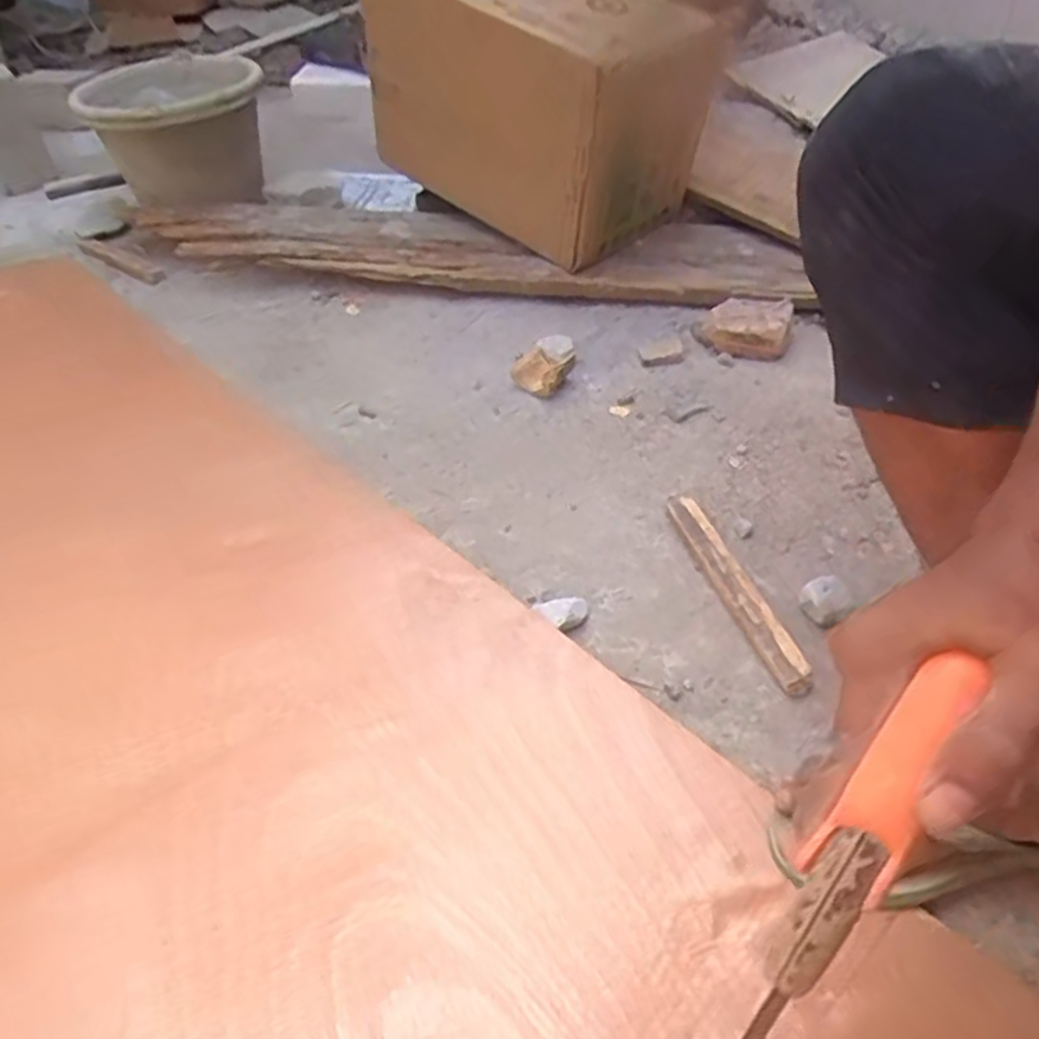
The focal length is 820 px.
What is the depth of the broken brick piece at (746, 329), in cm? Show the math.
Opposite edges: (700, 329), (791, 329)
Actual span ~ 11.7 cm
Apparent span = 791 - 700 = 91 px
Depth = focal length * actual span / apparent span = 820 * 11.7 / 91 = 105.4 cm
